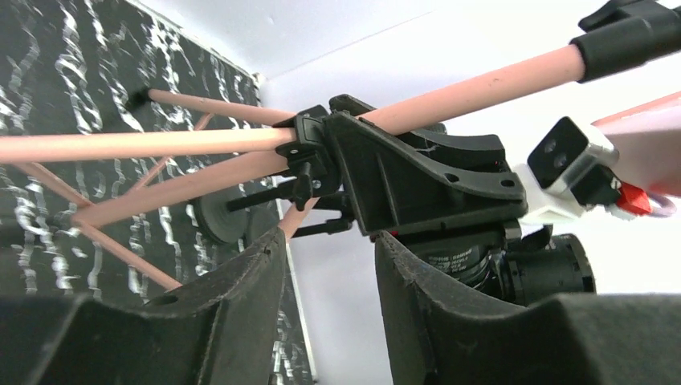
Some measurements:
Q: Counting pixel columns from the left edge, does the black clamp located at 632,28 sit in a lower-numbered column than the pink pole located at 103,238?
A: No
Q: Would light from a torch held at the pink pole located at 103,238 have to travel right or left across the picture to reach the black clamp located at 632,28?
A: Right
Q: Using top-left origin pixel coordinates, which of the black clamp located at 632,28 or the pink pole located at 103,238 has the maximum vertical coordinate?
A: The pink pole
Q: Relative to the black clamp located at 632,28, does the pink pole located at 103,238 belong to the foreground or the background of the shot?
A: The background
